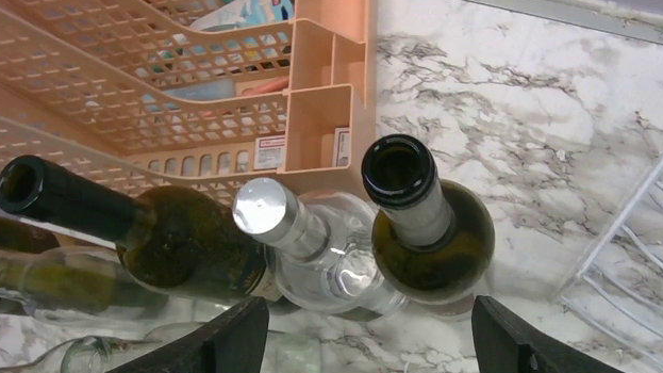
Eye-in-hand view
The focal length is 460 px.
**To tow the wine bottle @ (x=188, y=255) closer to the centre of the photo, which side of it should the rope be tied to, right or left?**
Right

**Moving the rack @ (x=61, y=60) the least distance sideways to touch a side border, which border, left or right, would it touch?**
Left

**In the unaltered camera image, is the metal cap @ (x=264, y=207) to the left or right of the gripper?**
Left

